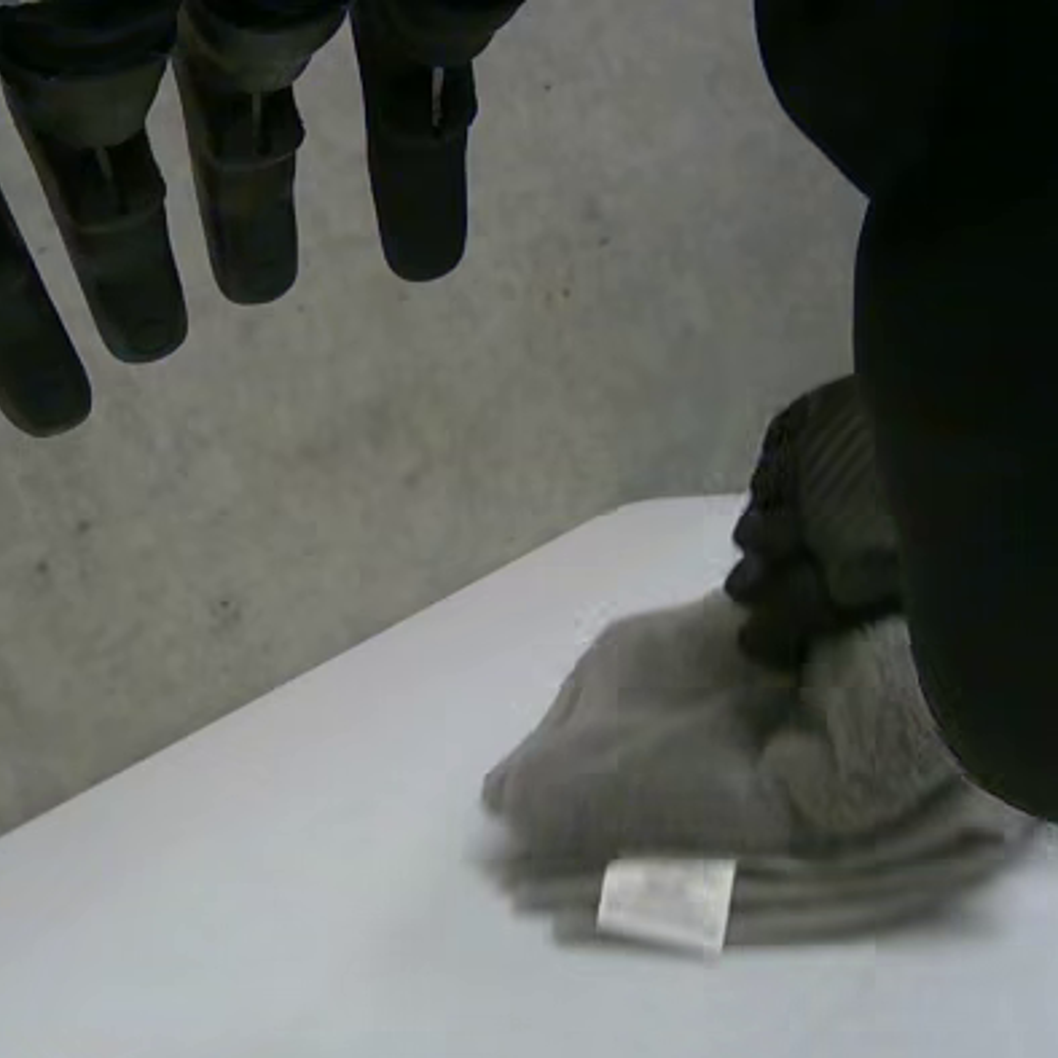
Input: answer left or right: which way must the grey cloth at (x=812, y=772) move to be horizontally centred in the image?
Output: left
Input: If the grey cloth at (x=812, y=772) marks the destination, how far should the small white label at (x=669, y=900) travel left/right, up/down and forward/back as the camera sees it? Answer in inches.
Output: right by 1.9, then up by 1.9, then back by 0.6
